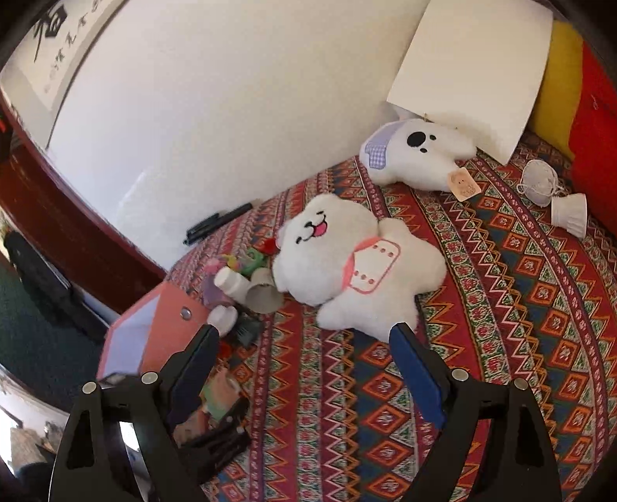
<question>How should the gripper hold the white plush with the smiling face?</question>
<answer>Gently squeeze its soft body</answer>
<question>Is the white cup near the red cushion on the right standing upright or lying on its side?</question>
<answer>The white cup near the red cushion is tipped over on its side.</answer>
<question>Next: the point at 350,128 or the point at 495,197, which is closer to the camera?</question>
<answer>point at 495,197</answer>
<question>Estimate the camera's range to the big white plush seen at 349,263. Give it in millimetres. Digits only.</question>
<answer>263</answer>
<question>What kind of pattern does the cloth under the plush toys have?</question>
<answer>Colorful geometric stripes with zigzags and diamonds</answer>
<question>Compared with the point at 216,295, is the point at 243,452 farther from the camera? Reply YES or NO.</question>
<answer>NO.</answer>
